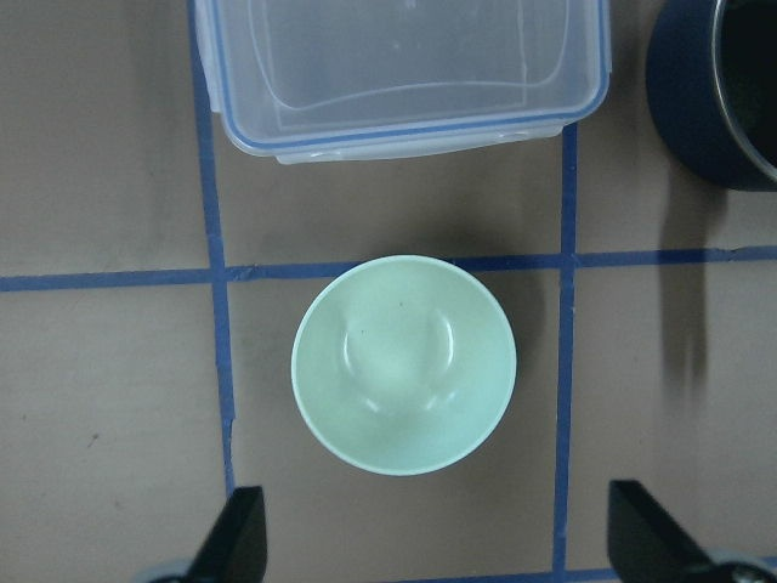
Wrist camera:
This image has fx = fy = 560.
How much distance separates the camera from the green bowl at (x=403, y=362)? about 39.2 cm
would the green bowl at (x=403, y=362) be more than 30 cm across no
